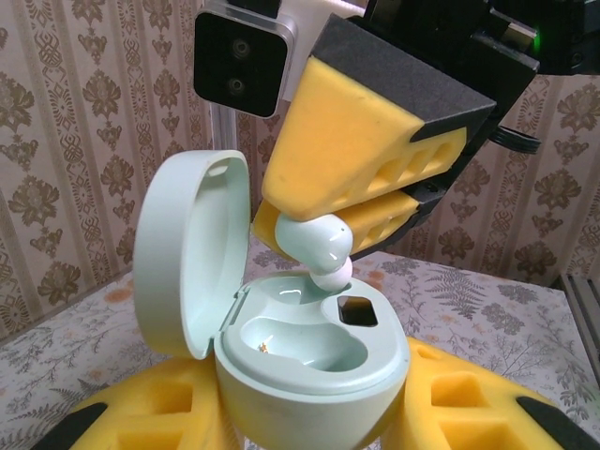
I need the actual distance from the surface at (540,196) to the surface at (332,260), not the on-screen one.
26.8 inches
I need the actual distance from the surface at (313,187) to the surface at (161,176), not the on-screen one.
1.4 inches
I need the actual distance from the surface at (106,172) to the surface at (522,184), not the on-screen one.
28.3 inches
